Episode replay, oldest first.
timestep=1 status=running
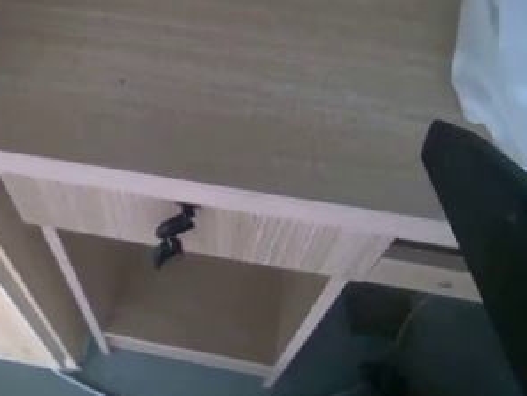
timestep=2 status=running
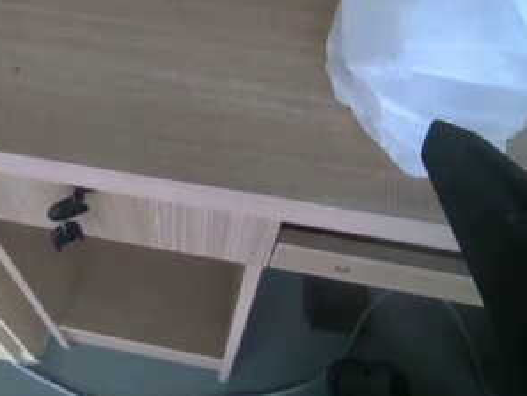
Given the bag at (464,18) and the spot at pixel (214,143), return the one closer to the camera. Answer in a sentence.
The bag at (464,18) is nearer the lens.
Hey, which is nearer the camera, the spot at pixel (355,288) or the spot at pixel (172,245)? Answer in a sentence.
That would be the spot at pixel (172,245).
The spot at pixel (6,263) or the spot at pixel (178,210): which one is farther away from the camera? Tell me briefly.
The spot at pixel (6,263).
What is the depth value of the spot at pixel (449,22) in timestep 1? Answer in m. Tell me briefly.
About 0.459 m.
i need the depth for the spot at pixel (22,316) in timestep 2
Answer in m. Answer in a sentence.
The depth is 0.822 m.
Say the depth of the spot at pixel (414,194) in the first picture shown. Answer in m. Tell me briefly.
0.381 m, roughly.
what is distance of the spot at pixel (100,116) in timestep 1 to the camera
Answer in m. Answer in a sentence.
Its depth is about 0.372 m.
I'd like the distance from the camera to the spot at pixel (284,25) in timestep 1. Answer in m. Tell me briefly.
Around 0.435 m.
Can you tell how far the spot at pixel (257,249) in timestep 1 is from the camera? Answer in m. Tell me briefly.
Close to 0.475 m.
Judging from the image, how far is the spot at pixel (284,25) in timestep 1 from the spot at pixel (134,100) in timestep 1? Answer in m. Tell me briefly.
About 0.131 m.
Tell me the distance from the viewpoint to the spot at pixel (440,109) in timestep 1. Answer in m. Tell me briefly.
0.417 m, roughly.
